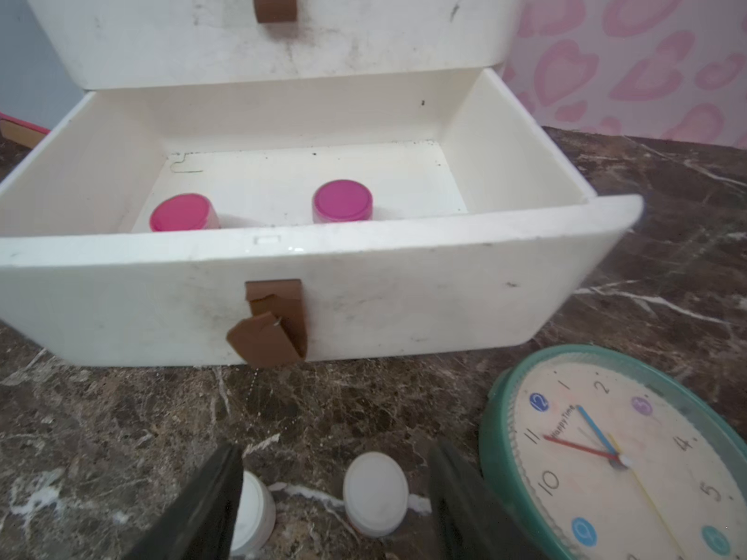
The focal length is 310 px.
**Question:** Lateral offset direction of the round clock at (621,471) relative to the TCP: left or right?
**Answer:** right

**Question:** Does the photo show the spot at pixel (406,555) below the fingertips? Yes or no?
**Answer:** yes

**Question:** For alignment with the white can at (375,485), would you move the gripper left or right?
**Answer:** right

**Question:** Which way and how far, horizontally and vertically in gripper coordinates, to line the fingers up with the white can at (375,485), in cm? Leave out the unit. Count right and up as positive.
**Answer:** 2.2, -7.1

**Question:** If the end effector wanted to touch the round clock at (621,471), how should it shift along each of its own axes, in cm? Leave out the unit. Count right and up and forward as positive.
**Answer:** 14.9, -6.6, 4.2

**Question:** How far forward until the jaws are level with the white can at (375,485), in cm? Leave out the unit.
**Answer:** 3.8

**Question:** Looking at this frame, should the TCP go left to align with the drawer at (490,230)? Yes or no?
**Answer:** no

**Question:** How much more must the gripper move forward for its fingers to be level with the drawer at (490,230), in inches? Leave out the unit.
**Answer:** 1.6

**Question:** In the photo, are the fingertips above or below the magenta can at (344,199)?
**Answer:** below

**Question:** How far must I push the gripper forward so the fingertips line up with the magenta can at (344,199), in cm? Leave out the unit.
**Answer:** 10.6

